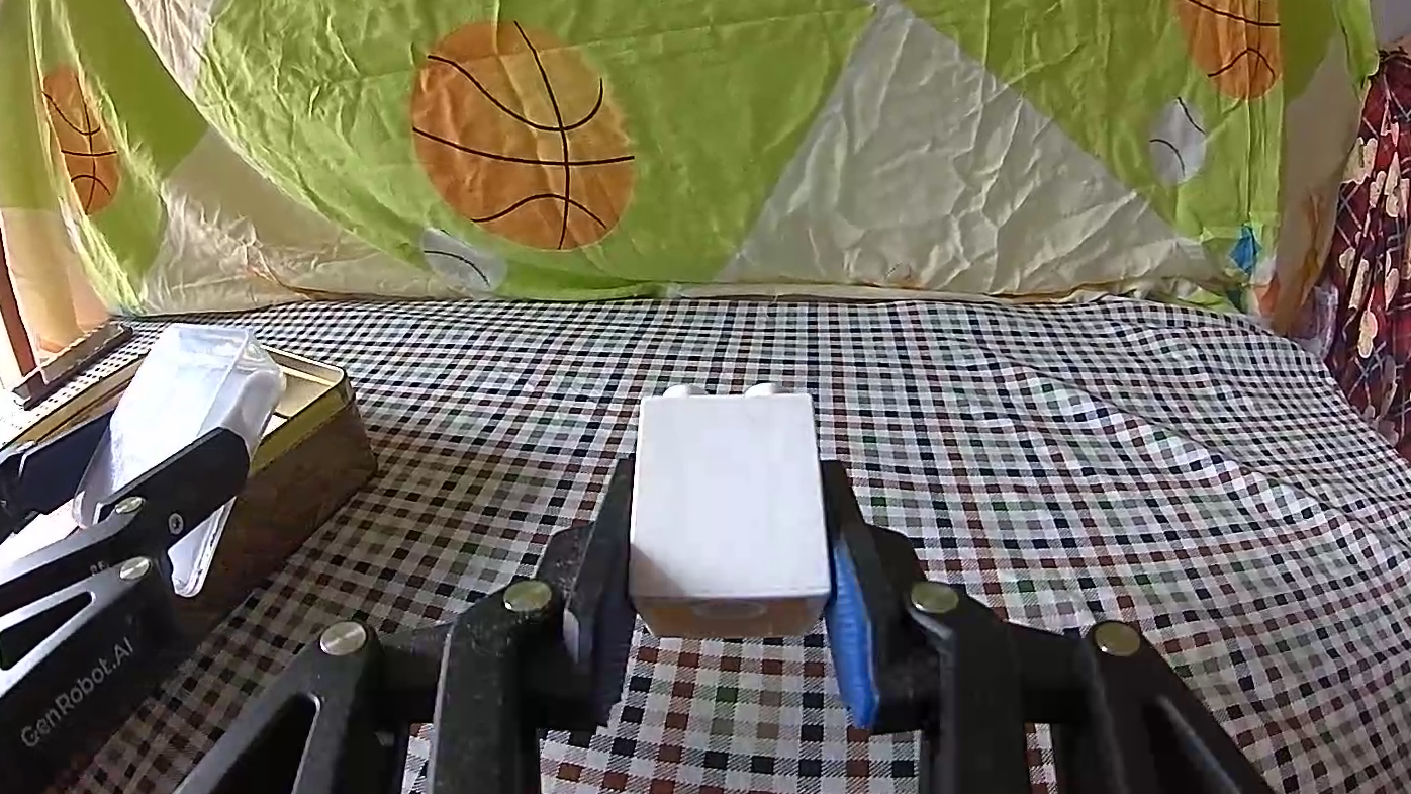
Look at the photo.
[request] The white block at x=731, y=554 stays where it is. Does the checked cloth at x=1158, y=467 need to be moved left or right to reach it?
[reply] left
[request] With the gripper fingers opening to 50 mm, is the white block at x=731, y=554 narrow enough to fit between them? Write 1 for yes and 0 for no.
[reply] 1
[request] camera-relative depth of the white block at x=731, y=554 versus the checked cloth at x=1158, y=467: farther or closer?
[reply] closer
